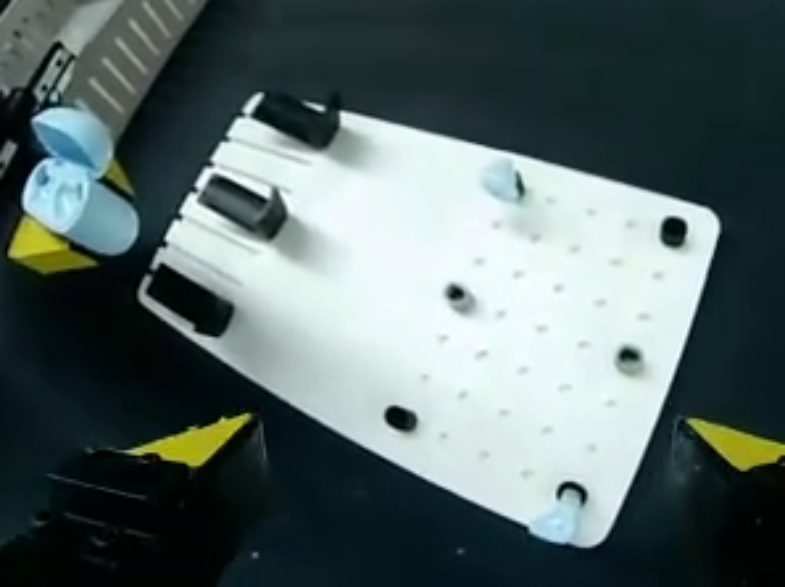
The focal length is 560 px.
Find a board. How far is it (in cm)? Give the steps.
Pixel: (459, 254)
Opposite edges: (364, 445), (479, 145)
Size in the image = √((479 − 364)² + (445 − 145)²) = 321 px
Physical size ≈ 15.9 cm
Depth = focal length × physical size / size in the image = 560 × 15.9 / 321 = 27.7 cm
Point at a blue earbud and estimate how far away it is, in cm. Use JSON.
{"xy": [557, 522], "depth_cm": 17.2}
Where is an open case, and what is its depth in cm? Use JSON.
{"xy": [82, 201], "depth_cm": 15.3}
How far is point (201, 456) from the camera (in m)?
0.078
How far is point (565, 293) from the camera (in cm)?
24.3
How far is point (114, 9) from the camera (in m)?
0.348
